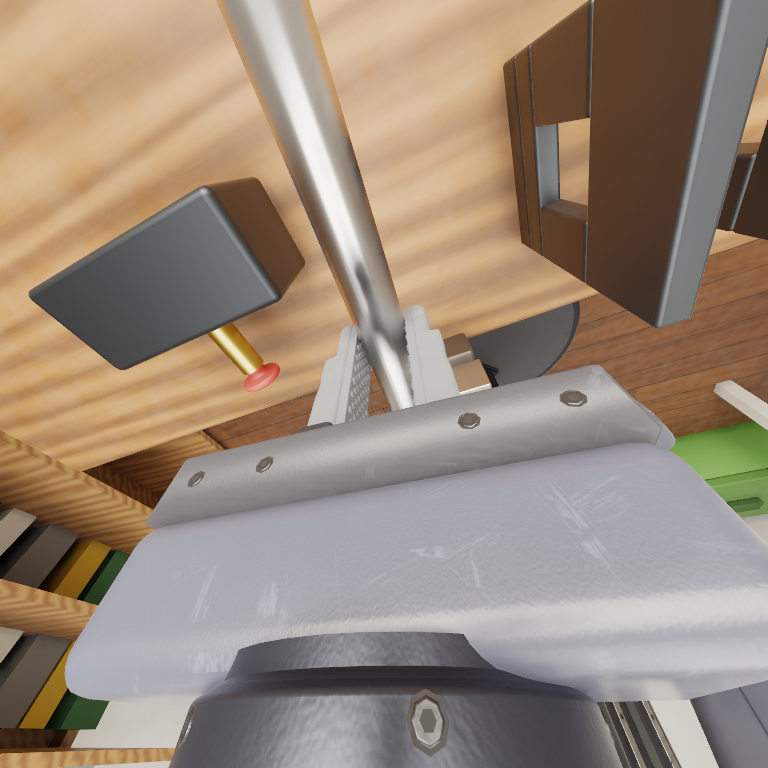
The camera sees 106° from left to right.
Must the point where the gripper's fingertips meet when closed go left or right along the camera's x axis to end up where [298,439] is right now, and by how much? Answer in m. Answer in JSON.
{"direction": "left", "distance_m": 0.024}

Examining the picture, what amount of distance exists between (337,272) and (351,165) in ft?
0.11

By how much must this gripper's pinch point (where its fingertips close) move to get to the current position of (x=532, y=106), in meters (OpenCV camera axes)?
(0.118, -0.195, 0.075)

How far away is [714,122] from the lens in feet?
0.38

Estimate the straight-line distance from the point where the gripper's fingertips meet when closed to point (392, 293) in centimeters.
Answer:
3.2

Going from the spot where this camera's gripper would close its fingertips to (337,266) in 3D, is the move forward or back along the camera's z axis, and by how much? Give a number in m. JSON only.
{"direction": "back", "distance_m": 0.042}

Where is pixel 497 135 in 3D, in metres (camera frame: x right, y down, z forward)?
(0.113, -0.248, 0.284)

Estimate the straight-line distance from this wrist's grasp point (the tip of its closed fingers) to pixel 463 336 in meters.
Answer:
0.28

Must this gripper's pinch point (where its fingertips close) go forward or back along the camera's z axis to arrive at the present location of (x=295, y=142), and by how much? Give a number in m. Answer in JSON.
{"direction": "back", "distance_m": 0.066}

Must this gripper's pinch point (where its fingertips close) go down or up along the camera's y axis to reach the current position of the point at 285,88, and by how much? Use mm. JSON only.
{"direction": "up", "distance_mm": 55}

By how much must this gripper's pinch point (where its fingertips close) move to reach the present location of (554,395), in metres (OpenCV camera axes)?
(0.034, 0.030, -0.094)

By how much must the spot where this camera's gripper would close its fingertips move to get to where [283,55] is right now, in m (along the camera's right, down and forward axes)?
(-0.028, -0.060, -0.077)

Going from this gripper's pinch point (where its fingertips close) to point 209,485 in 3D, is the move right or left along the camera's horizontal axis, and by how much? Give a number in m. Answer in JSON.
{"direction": "left", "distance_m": 0.045}

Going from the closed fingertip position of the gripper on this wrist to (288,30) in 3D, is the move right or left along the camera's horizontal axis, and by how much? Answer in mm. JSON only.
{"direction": "left", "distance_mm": 26}

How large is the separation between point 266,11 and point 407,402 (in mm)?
139

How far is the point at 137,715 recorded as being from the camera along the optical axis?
5.374 ft

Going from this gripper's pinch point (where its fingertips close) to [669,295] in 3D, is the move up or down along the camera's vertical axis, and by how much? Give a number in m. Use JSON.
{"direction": "up", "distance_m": 0.022}

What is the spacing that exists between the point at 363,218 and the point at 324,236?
0.02 metres

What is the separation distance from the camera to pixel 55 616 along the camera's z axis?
3.347 ft

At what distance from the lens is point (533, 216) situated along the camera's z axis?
0.949 feet
